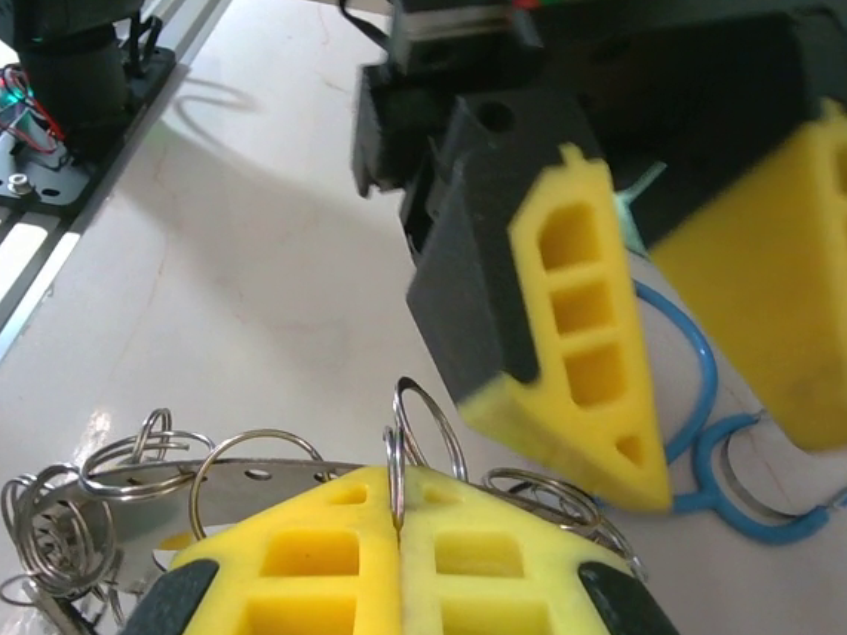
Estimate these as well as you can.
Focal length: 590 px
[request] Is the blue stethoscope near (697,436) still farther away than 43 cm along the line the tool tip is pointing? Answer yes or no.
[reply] No.
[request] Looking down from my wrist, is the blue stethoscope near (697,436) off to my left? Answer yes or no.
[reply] No.
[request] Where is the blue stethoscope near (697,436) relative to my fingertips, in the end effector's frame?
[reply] Right: 17.0 cm, down: 14.8 cm, forward: 18.7 cm.
